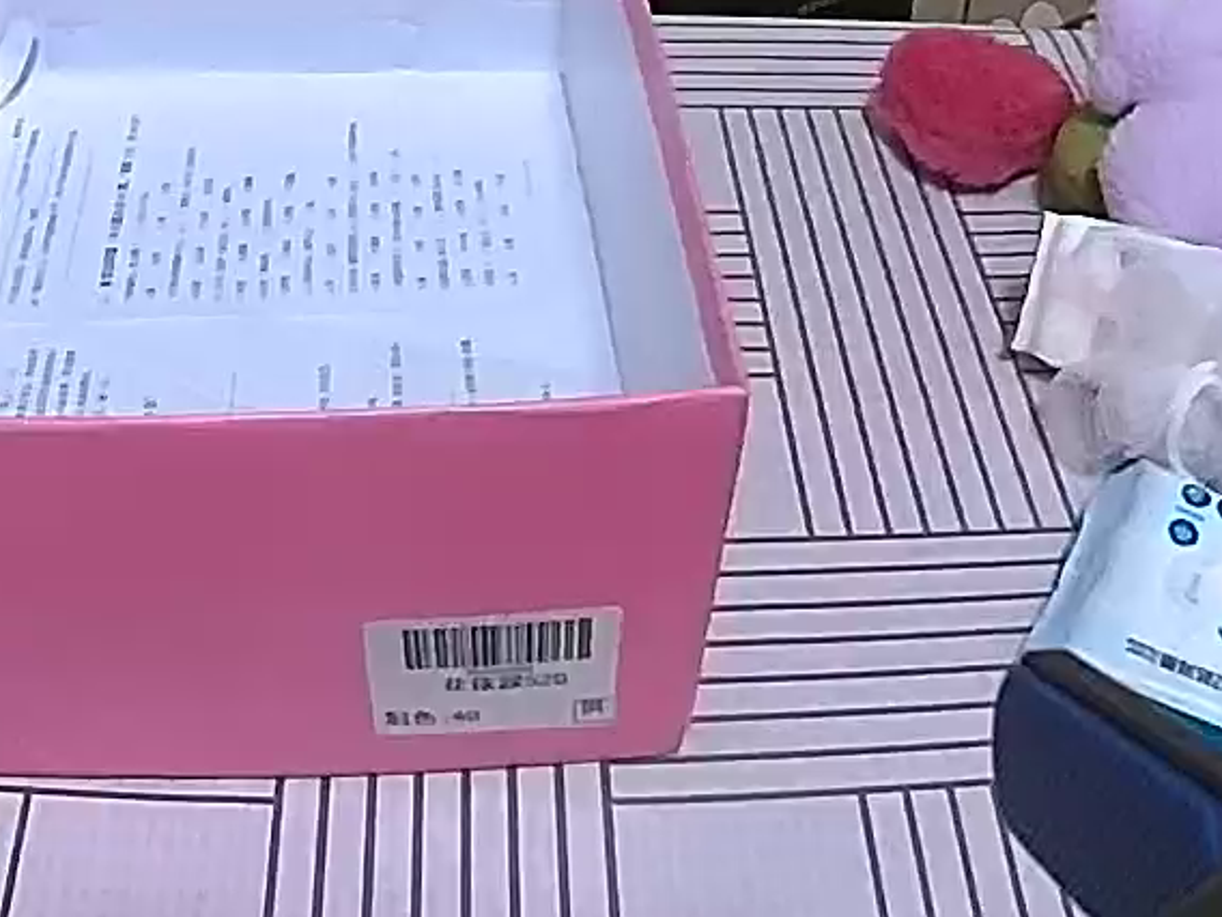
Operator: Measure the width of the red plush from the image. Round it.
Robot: ~6cm.
